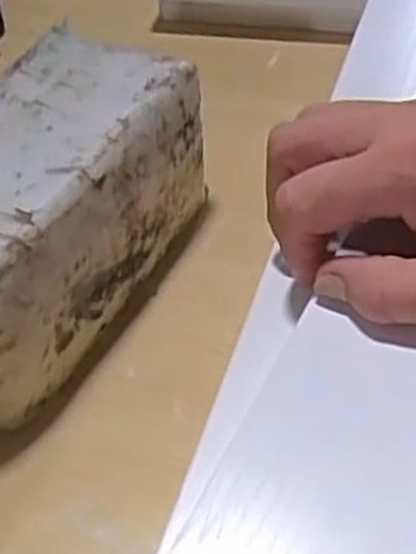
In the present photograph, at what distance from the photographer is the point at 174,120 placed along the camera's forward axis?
0.448 metres

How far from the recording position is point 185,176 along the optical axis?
47.9 cm

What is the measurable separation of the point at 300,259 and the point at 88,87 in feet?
0.633

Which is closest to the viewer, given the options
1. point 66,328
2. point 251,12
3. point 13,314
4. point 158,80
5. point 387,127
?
point 387,127

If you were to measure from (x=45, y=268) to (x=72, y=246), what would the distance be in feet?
0.068

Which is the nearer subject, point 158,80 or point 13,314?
point 13,314

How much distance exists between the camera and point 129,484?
0.384m

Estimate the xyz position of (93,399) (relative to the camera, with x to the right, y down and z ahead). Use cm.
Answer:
(-5.9, 6.3, 42.4)

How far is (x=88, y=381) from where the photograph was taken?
433 mm

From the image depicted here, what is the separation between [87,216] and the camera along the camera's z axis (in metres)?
0.392

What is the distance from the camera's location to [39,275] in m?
0.369

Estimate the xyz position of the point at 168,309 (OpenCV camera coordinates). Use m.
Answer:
(-0.022, 0.019, 0.466)

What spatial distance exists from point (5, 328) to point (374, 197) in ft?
0.575

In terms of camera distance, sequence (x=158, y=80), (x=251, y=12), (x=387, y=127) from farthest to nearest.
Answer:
(x=251, y=12) → (x=158, y=80) → (x=387, y=127)

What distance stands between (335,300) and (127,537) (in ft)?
0.503

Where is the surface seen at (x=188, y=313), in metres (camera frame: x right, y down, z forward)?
(-0.011, 0.020, 0.462)

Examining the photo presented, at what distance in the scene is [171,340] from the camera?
44.8cm

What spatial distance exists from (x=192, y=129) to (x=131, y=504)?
8.32 inches

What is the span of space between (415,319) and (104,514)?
17.7cm

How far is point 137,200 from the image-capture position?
43.0 centimetres

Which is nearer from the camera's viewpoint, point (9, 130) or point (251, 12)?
point (9, 130)

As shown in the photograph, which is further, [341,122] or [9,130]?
[9,130]

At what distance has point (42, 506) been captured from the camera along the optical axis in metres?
0.371
